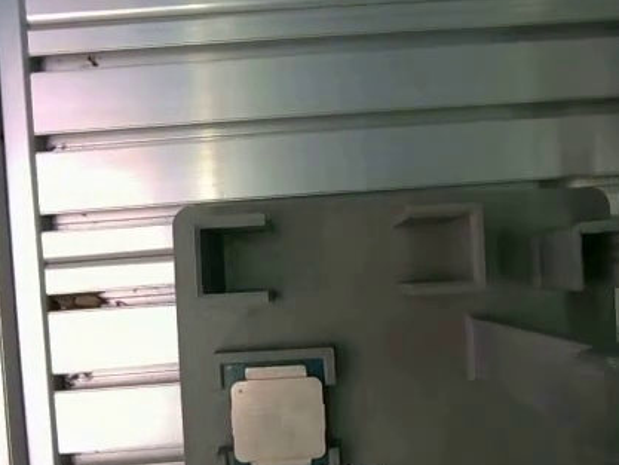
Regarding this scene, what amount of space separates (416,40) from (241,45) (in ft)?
0.289

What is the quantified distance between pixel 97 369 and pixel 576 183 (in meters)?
0.260

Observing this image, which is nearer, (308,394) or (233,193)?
(308,394)

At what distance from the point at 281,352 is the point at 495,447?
0.118m

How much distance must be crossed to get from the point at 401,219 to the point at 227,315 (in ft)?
0.314

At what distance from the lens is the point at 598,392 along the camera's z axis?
0.493 ft

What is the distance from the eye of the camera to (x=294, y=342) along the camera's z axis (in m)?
0.285

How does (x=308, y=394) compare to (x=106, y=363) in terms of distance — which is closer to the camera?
(x=308, y=394)

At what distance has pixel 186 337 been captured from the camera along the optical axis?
0.284 metres

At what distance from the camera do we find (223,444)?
280 millimetres

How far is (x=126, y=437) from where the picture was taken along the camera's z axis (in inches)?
11.31

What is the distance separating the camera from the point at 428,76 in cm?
29.9

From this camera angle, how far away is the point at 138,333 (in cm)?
29.0

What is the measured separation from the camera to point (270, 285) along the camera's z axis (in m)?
0.287

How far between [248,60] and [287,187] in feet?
0.219

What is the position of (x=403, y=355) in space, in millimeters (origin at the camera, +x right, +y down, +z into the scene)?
(46, 61, 285)

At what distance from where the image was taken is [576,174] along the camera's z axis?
298 millimetres

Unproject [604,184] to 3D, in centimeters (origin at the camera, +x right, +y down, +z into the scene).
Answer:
(15.2, -2.4, 29.9)

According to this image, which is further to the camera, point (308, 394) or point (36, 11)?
point (36, 11)

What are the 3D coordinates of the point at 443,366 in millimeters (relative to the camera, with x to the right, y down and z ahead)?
(66, 66, 286)

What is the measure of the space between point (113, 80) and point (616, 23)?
0.257m
